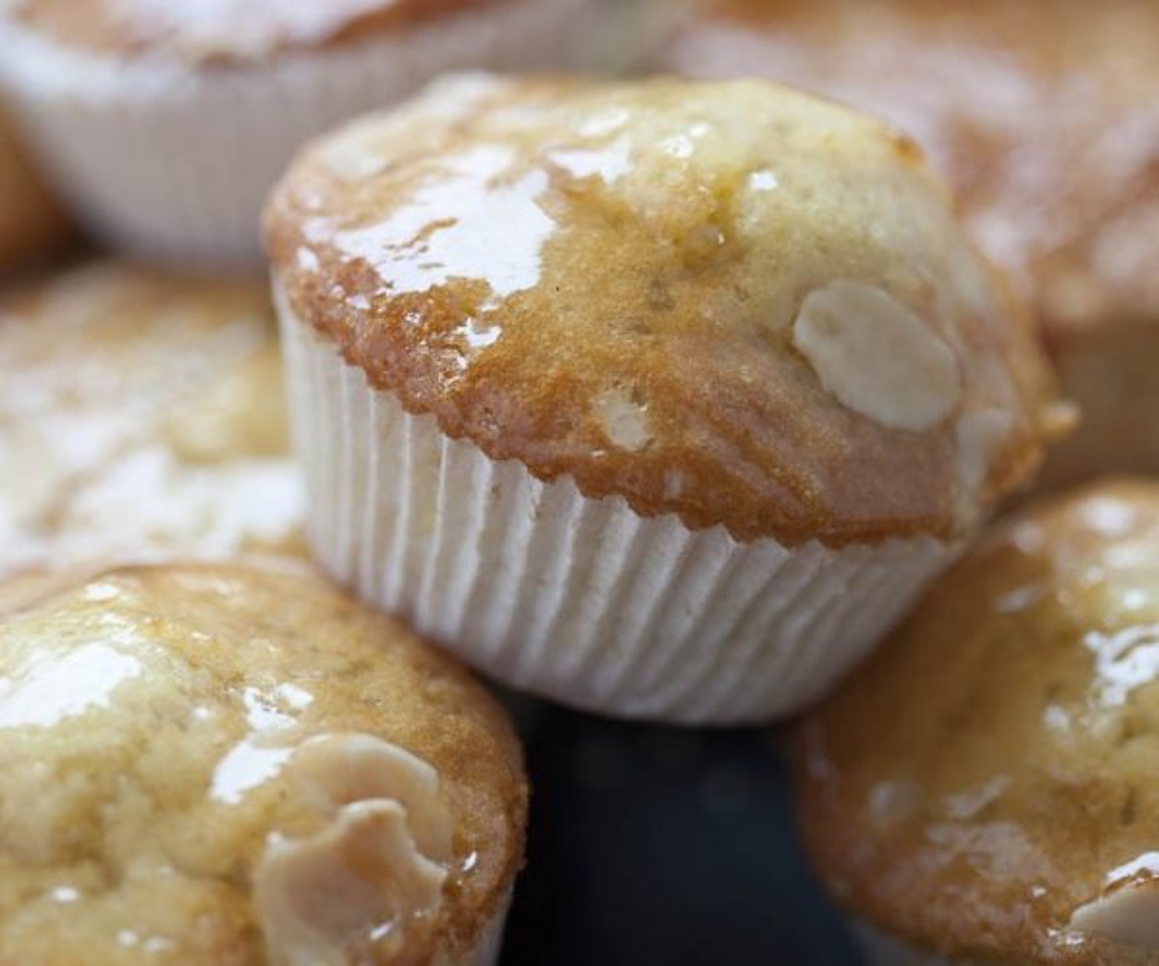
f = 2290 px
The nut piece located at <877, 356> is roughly one centimetre across.
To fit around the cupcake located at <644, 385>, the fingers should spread seven centimetres.
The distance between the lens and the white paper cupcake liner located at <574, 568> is twenty centimetres.
